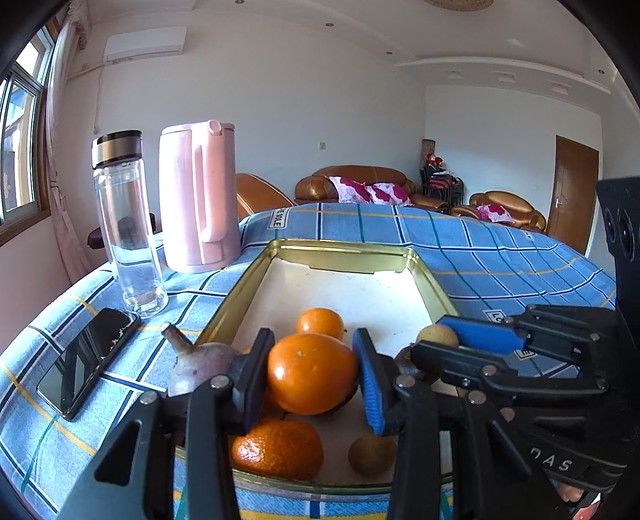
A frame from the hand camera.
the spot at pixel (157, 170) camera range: 177 cm
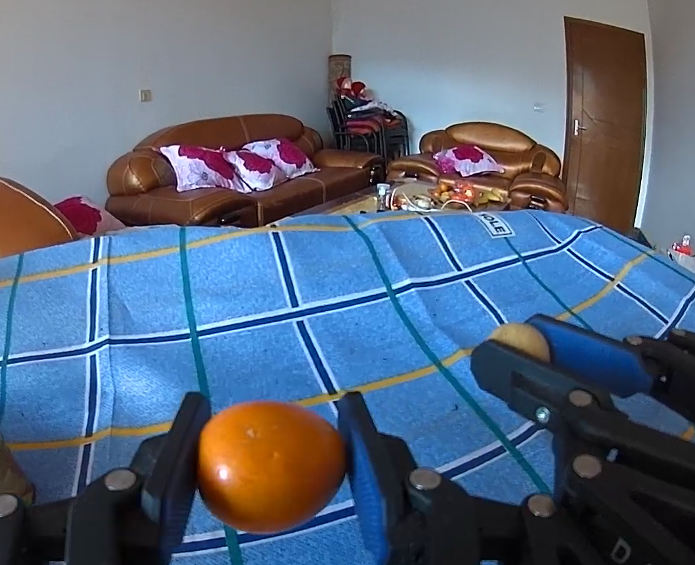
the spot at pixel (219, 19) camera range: 267 cm
